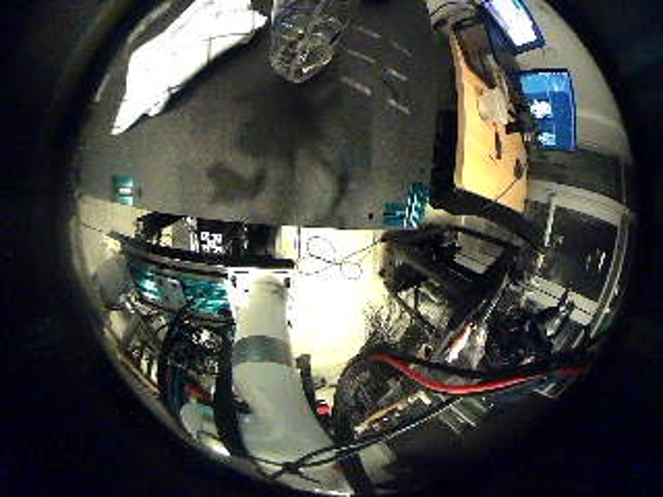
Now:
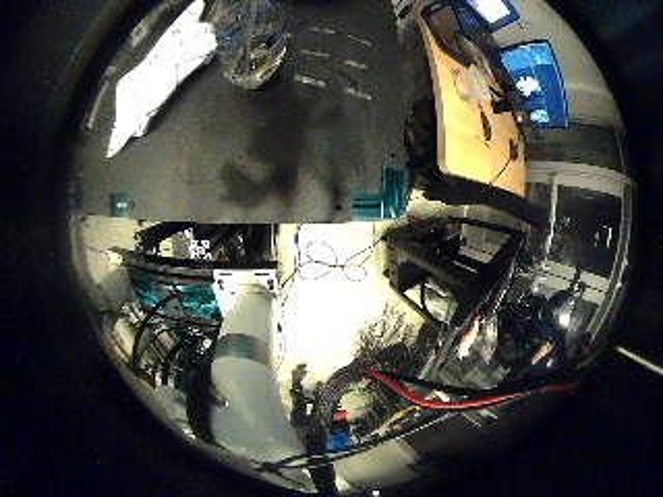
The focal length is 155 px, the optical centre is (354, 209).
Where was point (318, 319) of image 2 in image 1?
[310, 314]
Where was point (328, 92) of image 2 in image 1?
[371, 99]
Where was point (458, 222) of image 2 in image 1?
[455, 231]
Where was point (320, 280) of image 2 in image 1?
[317, 276]
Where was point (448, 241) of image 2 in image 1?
[445, 248]
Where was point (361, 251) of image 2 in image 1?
[359, 250]
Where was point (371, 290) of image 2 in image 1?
[366, 289]
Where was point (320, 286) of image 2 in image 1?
[317, 282]
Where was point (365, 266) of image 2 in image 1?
[362, 264]
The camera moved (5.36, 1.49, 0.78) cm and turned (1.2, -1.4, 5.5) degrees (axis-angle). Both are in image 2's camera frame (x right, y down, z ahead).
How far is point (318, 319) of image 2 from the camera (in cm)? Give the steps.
In image 1: (310, 314)
Lens distortion: too large to triangulate
Estimated depth: about 115.6 cm
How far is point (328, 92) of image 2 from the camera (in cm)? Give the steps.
In image 1: (371, 99)
Lens distortion: too large to triangulate
Estimated depth: about 20.0 cm
